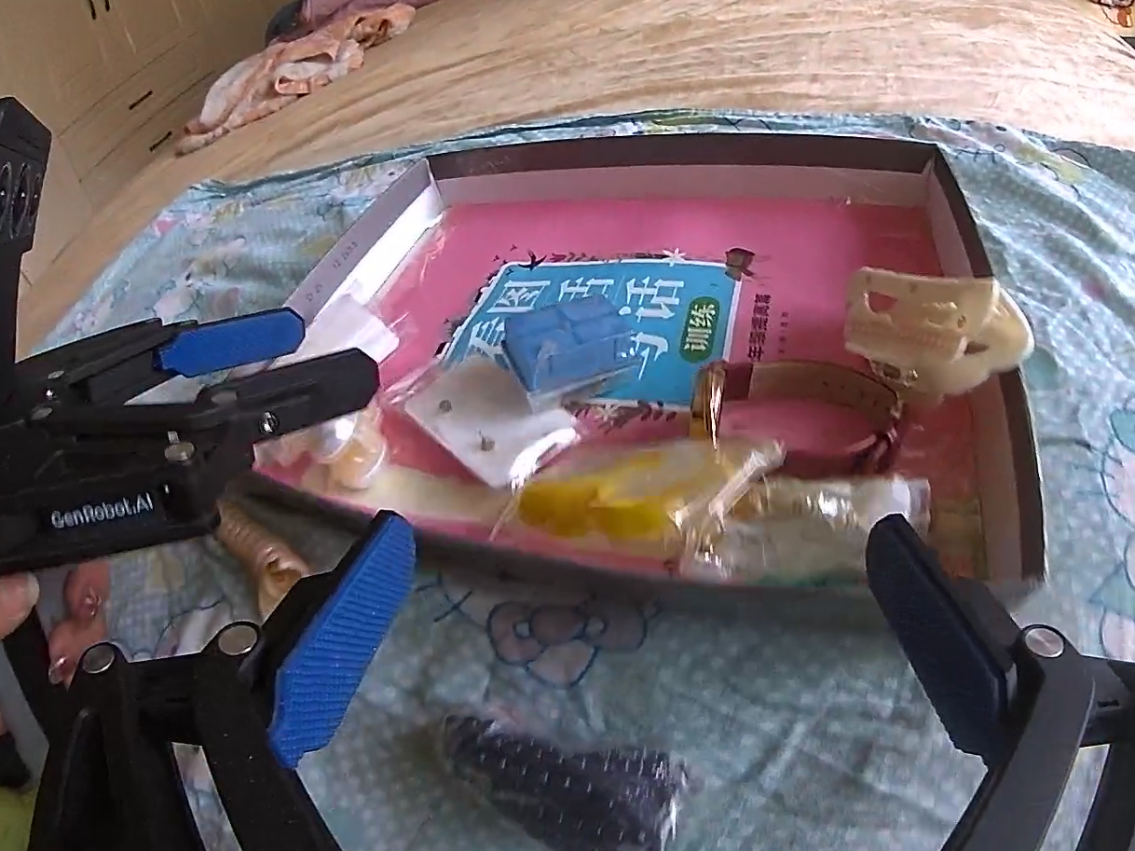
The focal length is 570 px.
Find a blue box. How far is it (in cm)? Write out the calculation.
Position in the image: (559, 345)
Endpoints: (508, 358), (632, 327)
Apparent size = √((632 - 508)² + (358 - 327)²) = 128 px
True size ≈ 4.6 cm
Distance from the camera = focal length × true size / apparent size = 570 × 4.6 / 128 = 20.5 cm
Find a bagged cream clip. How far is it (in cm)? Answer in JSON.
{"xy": [936, 333], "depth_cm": 15.5}
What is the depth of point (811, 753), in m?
0.124
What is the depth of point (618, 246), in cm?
28.0
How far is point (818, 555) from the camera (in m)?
0.137
